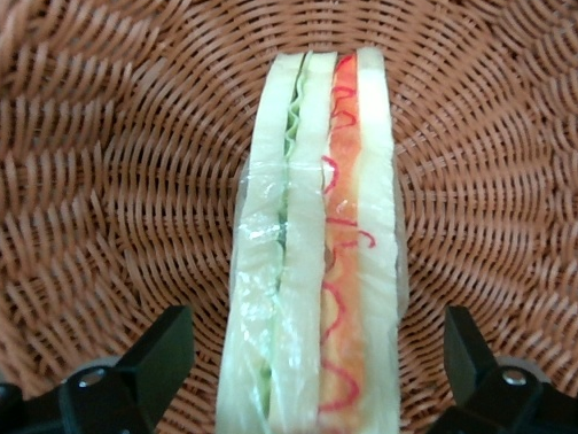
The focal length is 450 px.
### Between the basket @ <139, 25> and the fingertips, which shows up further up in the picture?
the basket @ <139, 25>

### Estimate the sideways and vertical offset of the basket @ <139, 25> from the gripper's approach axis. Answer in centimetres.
left by 8.2 centimetres / up by 11.0 centimetres

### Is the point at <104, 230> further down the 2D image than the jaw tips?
no

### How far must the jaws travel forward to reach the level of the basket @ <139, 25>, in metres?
0.048 metres

